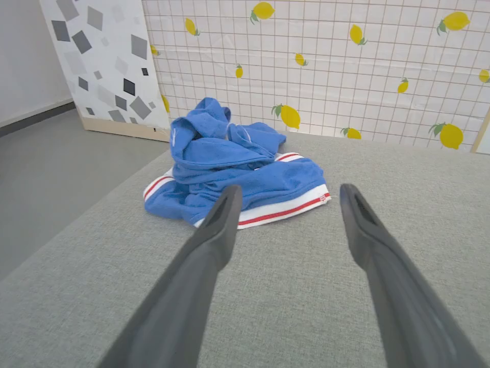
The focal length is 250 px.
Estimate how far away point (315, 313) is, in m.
0.183
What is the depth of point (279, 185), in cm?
25.0
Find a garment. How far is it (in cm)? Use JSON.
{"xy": [223, 152], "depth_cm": 24.8}
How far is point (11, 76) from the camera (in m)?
1.184
